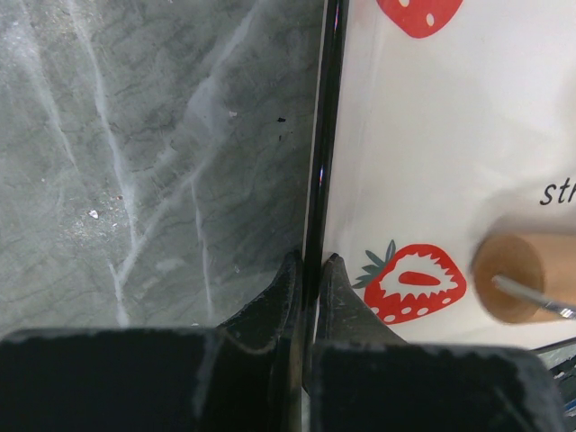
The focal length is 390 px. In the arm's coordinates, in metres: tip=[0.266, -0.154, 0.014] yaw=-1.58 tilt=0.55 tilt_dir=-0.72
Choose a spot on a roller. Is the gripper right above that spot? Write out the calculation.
Roller: at (549, 276)
Spot straight below the gripper: (313, 255)
Offset right in the image ≈ 0.088 m
Offset up in the image ≈ -0.007 m
Image right, in the arm's axes = (cos(yaw), sin(yaw)) = (cos(-1.58), sin(-1.58)) = (-0.009, -1.000)
Image up, in the arm's axes = (-sin(yaw), cos(yaw)) = (1.000, -0.009)
Move = offset right · image right + offset up · image up = 0.088 · (-0.009, -1.000) + (-0.007) · (1.000, -0.009) = (-0.008, -0.088) m
New position = tip + move = (0.266, -0.154) + (-0.008, -0.088) = (0.258, -0.242) m
Distance to move = √((-0.008)² + (-0.088)²) = 0.088 m
Lined up (within 0.02 m)? 0.088 ≥ 0.02, so no
